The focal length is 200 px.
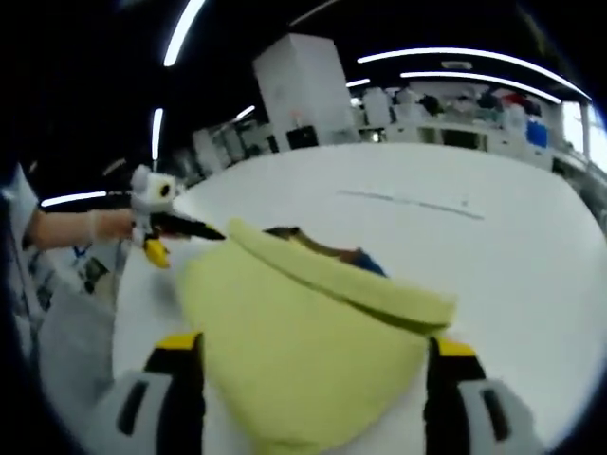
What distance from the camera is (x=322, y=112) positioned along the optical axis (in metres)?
2.37

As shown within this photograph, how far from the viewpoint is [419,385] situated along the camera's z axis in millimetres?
102

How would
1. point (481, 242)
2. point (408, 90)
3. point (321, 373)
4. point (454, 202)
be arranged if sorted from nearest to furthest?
point (321, 373)
point (481, 242)
point (454, 202)
point (408, 90)

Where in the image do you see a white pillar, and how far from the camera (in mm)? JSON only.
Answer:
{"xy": [304, 94], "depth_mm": 2170}

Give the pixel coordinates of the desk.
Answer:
(512, 275)

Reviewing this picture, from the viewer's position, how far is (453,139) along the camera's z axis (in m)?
2.09

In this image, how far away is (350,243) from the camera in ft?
0.87

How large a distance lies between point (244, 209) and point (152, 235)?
298mm

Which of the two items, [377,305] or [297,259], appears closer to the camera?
[377,305]

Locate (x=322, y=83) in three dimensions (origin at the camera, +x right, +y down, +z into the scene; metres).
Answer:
(0.152, -2.361, 2.222)

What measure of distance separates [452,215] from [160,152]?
20.375ft

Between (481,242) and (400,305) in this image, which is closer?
(400,305)

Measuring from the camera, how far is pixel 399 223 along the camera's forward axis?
0.901ft

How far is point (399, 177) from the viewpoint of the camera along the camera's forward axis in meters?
0.42

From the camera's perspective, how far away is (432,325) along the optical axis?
4.78 inches

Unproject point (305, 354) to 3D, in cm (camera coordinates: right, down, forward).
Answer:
(-0.5, 8.9, 14.3)

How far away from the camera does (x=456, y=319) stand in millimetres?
133

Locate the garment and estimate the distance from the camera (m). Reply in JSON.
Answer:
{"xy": [304, 326], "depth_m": 0.167}

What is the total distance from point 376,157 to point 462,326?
63.0 cm

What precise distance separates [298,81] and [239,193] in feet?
8.32
